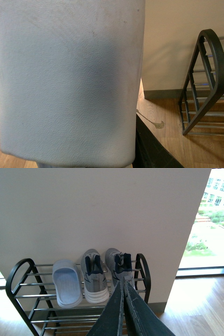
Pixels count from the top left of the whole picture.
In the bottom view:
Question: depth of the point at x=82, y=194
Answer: around 494 mm

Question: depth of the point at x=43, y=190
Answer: around 477 mm

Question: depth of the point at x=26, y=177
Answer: around 453 mm

